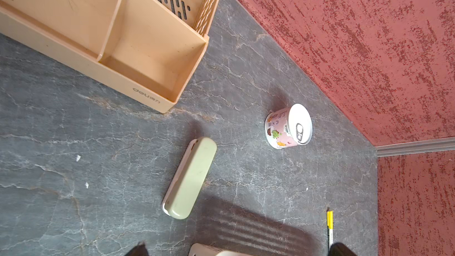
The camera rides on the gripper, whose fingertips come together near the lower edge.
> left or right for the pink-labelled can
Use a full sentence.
Relative to my fingers, the pink-labelled can is on my right.
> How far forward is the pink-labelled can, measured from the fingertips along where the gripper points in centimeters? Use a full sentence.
Moving straight along its axis, the tool tip reaches the level of the pink-labelled can after 26.1cm.
